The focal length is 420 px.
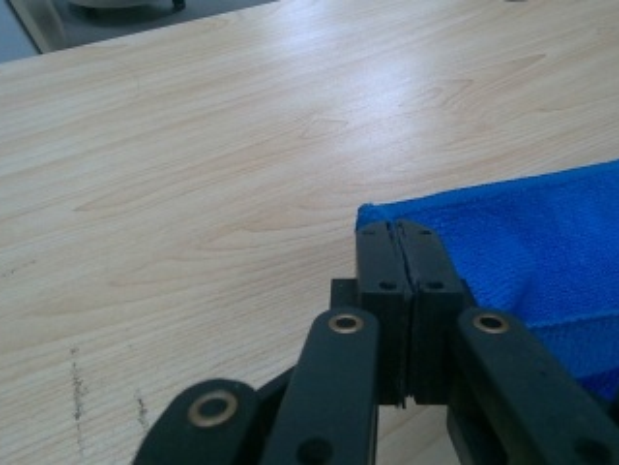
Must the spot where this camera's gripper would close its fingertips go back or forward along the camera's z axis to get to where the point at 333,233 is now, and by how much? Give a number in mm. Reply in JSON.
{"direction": "forward", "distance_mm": 93}

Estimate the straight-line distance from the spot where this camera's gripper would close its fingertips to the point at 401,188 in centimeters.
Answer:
11.6

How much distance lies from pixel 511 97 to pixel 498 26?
106mm

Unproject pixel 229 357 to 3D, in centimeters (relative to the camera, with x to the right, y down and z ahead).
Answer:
(-3.1, 4.9, 16.9)

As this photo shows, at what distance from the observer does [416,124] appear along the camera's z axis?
25.4 centimetres

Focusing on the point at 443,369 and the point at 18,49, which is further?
the point at 18,49

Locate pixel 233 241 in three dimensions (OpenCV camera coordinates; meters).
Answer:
(-0.036, 0.004, 0.206)

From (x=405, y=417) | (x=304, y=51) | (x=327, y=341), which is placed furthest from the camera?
(x=304, y=51)

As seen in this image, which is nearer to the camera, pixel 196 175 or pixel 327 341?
pixel 327 341

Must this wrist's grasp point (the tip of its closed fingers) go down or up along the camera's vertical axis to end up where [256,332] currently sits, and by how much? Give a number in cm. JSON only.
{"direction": "down", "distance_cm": 3.3}

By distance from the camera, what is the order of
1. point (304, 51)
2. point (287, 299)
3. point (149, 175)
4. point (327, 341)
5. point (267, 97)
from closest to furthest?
1. point (327, 341)
2. point (287, 299)
3. point (149, 175)
4. point (267, 97)
5. point (304, 51)

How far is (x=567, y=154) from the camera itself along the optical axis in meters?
0.229

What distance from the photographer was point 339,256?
7.70 inches

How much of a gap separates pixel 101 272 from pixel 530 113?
0.852 feet

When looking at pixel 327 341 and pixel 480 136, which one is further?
pixel 480 136

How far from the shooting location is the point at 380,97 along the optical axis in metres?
0.274

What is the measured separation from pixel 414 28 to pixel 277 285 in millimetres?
259

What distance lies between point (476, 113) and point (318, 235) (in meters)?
0.139

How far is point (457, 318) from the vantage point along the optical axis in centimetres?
7.1

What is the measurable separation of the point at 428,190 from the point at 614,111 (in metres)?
0.148

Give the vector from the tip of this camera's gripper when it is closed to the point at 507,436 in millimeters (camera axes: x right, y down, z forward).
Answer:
(5, 19, -61)

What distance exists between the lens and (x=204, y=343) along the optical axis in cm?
17.4

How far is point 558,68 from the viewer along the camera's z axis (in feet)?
0.940

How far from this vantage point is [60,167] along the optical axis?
24.9 centimetres

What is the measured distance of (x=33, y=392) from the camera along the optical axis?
16.7 centimetres

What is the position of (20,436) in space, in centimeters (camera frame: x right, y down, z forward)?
(-10.1, 7.2, 15.7)

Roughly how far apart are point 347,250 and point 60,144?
0.614 ft
